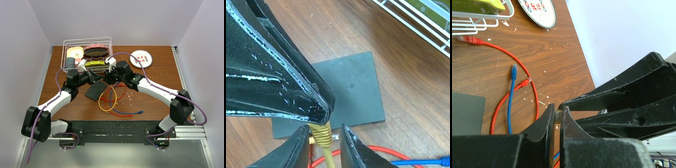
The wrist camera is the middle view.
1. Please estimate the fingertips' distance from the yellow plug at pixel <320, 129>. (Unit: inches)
roughly 0.1 inches
